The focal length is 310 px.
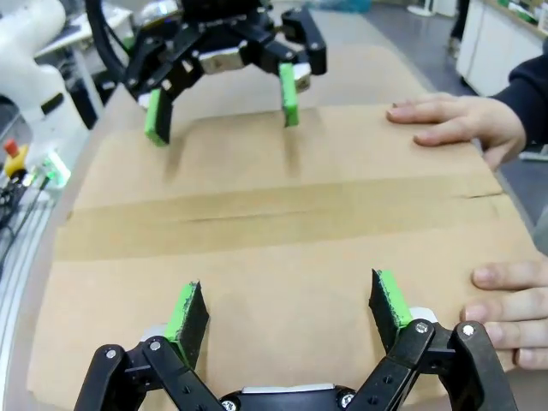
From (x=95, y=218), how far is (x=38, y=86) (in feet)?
1.49

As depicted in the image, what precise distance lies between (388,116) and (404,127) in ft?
0.06

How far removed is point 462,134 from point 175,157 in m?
0.25

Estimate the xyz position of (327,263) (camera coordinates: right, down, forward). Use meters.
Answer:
(0.032, 0.026, 0.166)

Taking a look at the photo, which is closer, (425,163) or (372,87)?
(425,163)

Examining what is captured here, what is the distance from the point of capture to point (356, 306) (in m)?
0.15

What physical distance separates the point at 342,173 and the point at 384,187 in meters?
0.03

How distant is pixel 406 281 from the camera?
0.15m

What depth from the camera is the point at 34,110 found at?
466 millimetres

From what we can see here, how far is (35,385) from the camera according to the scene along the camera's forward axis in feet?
0.41

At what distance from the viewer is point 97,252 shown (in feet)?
0.63

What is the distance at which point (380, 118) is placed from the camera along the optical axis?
0.851 ft

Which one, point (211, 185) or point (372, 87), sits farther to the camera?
point (372, 87)

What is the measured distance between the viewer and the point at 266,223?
0.620 feet

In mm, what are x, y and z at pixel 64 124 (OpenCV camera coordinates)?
(-429, -190, 540)

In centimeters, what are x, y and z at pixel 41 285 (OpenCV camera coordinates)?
(-27.7, 8.6, 30.3)

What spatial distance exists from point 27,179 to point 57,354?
652 mm

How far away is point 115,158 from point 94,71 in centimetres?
178.3

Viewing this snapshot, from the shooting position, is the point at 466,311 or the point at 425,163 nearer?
the point at 466,311

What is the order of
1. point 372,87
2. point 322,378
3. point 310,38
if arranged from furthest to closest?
point 372,87 > point 310,38 > point 322,378

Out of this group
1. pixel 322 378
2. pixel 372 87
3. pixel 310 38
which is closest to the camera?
pixel 322 378

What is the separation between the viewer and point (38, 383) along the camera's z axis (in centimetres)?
12.6

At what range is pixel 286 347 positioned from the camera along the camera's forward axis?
13.5cm
